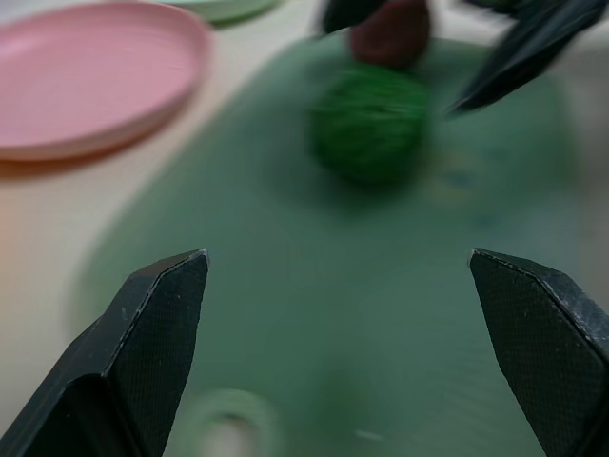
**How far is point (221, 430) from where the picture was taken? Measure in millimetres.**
129mm

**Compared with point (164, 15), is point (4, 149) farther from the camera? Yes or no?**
no

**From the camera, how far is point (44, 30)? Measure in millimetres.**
311mm

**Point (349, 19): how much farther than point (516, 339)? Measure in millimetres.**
103mm

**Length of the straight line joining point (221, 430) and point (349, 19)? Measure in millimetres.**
188mm

